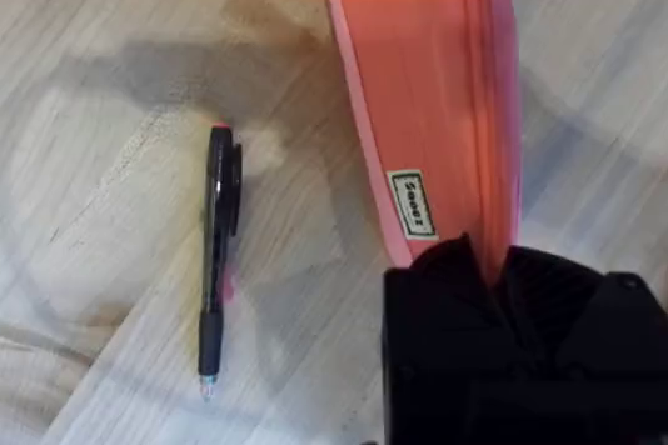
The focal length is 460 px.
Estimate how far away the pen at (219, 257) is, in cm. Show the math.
Real span ≈ 13.4 cm
Opposite edges: (214, 383), (226, 126)
Apparent span = √((226 - 214)² + (383 - 126)²) = 257 px
Distance from the camera = focal length × real span / apparent span = 460 × 13.4 / 257 = 24.0 cm
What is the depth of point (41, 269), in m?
0.216
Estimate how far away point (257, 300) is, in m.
0.247
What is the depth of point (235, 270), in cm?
24.2
